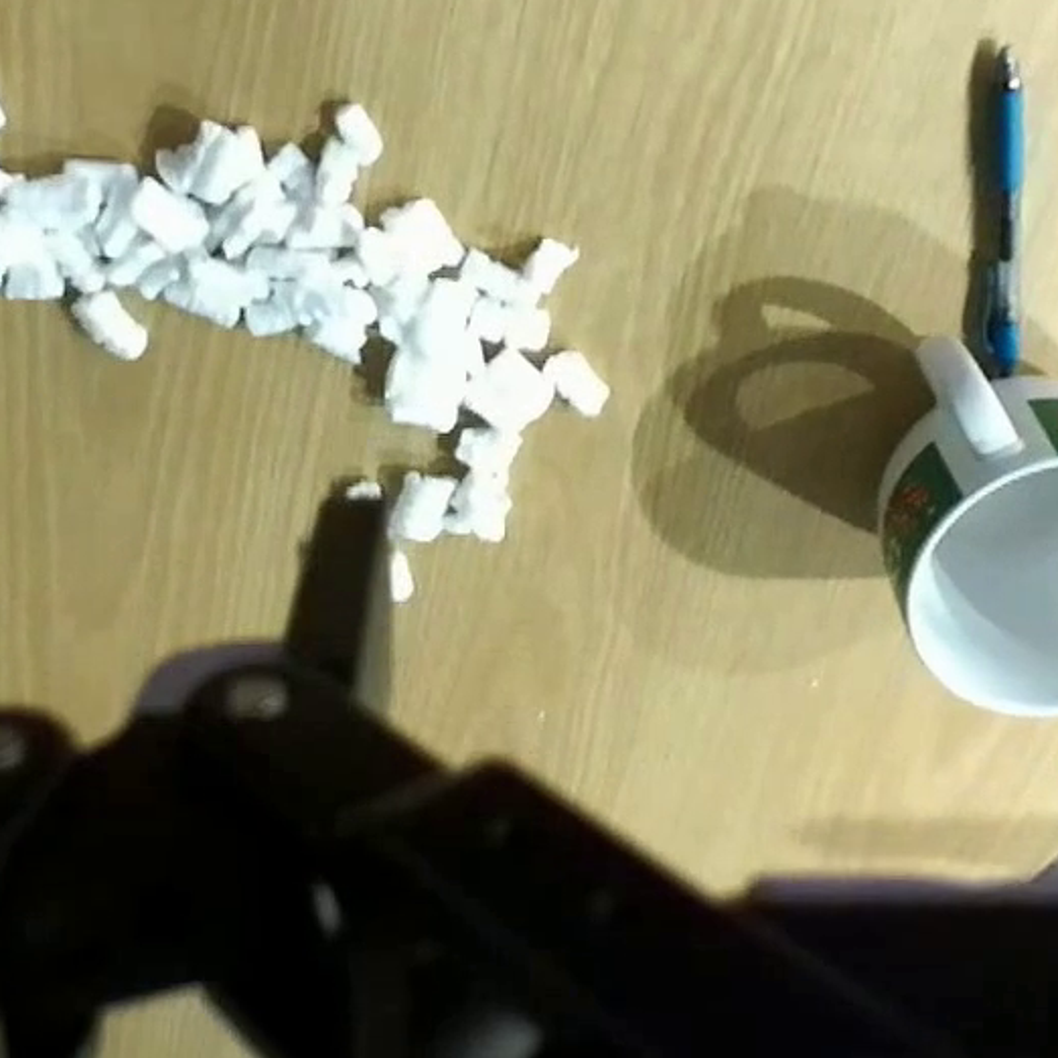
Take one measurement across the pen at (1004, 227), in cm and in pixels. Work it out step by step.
Physical size ≈ 13.2 cm
Endpoints: (1001, 376), (1009, 51)
Size in the image = √((1009 - 1001)² + (376 - 51)²) = 325 px
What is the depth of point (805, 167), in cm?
56.2
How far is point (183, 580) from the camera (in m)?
0.652
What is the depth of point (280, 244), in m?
0.559
